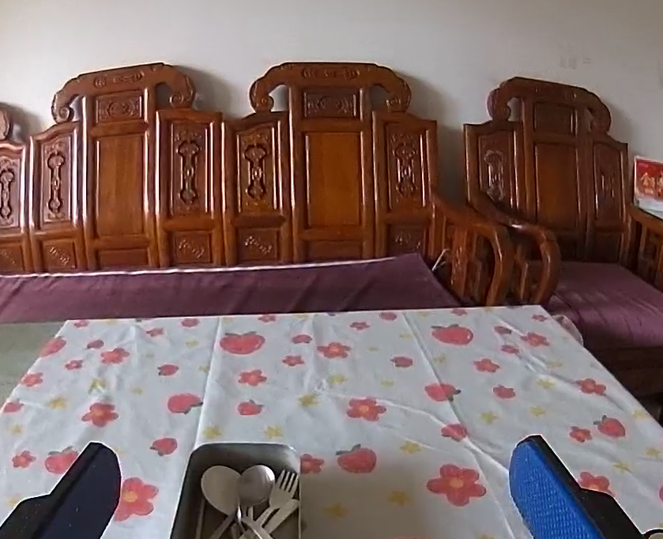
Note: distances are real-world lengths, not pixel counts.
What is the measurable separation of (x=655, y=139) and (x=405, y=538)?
1956 mm

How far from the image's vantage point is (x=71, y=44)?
139.9cm

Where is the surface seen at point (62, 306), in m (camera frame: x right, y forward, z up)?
(-0.760, 1.222, -0.093)

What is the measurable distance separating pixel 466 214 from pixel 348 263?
0.418 m

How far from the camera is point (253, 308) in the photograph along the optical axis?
4.016ft

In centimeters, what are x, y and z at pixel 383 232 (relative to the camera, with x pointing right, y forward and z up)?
(17.0, 158.1, 12.1)

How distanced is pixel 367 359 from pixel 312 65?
42.15 inches

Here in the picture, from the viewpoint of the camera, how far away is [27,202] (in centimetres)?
146.4

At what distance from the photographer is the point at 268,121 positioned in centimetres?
151.6

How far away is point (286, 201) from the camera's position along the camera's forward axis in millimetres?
1546

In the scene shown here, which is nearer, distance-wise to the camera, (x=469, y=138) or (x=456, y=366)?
(x=456, y=366)

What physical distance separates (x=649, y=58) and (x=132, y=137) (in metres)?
2.020

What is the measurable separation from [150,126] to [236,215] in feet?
1.379

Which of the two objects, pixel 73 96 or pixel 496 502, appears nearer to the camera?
pixel 496 502

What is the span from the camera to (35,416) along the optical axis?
60.5cm

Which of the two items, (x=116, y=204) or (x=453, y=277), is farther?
(x=116, y=204)

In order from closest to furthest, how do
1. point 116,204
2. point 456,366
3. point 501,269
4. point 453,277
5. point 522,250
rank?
point 456,366, point 501,269, point 522,250, point 453,277, point 116,204

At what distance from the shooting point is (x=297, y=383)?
725 millimetres

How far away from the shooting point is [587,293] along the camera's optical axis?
128.9cm

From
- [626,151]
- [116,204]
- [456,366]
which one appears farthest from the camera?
[626,151]

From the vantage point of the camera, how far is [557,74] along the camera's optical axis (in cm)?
157.4

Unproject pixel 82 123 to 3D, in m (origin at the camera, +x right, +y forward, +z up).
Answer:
(-0.839, 1.451, 0.512)

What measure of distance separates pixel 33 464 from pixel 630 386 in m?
1.382
